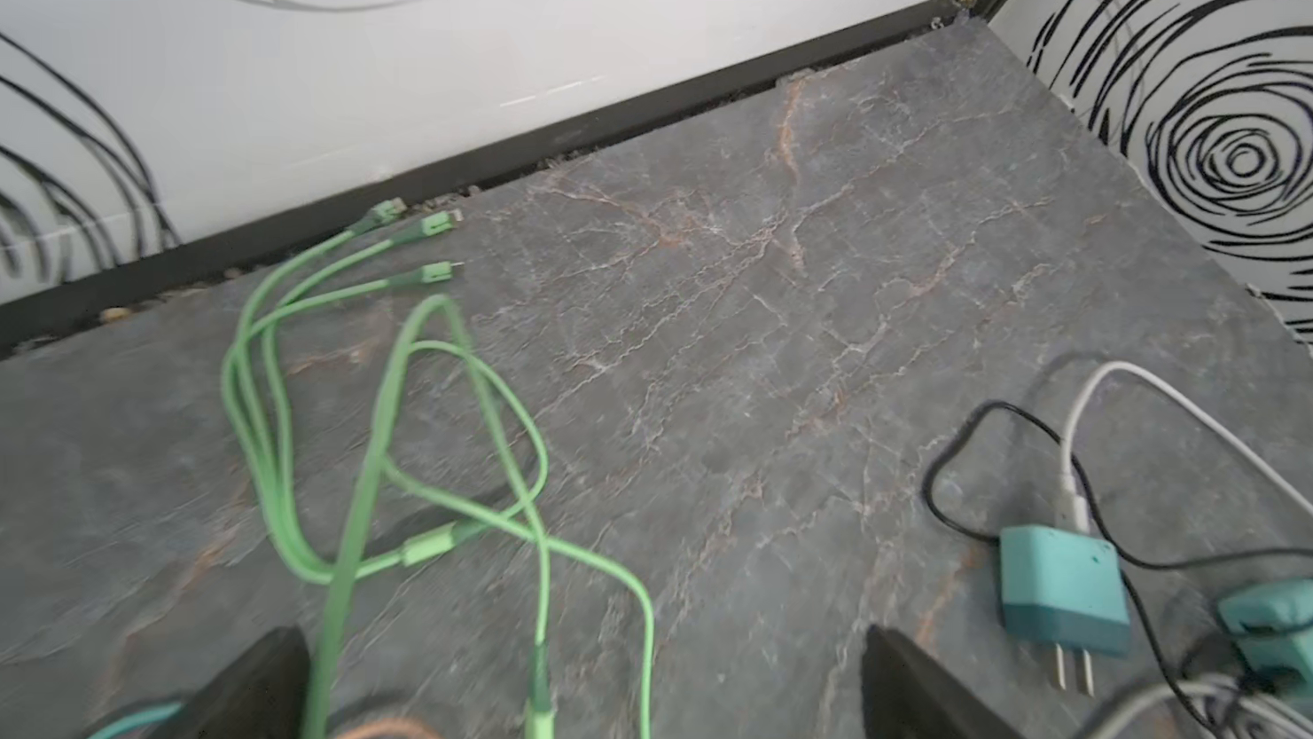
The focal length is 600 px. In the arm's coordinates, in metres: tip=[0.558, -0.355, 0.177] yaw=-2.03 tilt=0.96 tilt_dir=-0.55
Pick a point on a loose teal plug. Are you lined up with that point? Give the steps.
Loose teal plug: pixel (1062, 589)
Spot straight below the gripper: (525, 658)
Error right in the image ≈ 0.228 m
Error up in the image ≈ 0.021 m
Image right, in the arm's axes = (cos(yaw), sin(yaw)) = (cos(-2.03), sin(-2.03)) = (-0.443, -0.896)
Image up, in the arm's axes = (-sin(yaw), cos(yaw)) = (0.896, -0.443)
Move = error right · image right + error up · image up = 0.228 · (-0.443, -0.896) + 0.021 · (0.896, -0.443) = (-0.082, -0.214) m
Target = tip + move = (0.558, -0.355) + (-0.082, -0.214) = (0.476, -0.569) m
Distance to move = √((-0.082)² + (-0.214)²) = 0.229 m
Lined up (within 0.02 m)? 0.229 ≥ 0.02, so no
